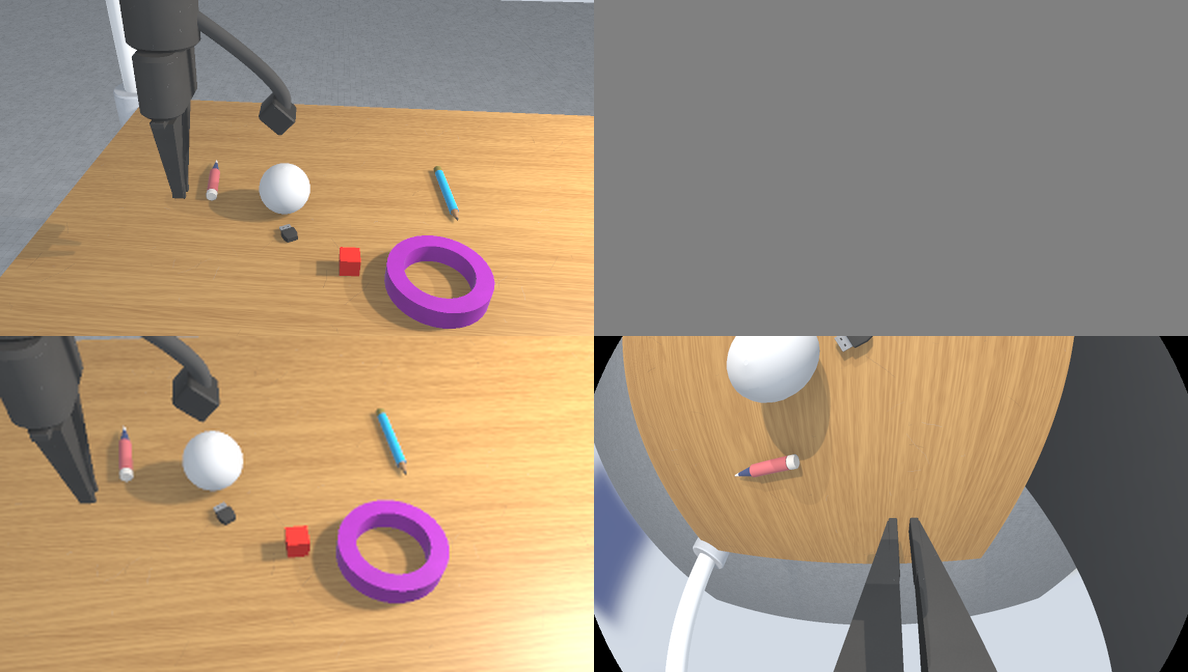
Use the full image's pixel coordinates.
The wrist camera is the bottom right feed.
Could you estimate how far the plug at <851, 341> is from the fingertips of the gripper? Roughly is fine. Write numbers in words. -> fourteen centimetres
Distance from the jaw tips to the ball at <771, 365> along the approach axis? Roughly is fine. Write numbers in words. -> two centimetres
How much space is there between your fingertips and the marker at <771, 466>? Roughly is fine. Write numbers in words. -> fifteen centimetres
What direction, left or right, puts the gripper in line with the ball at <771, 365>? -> left
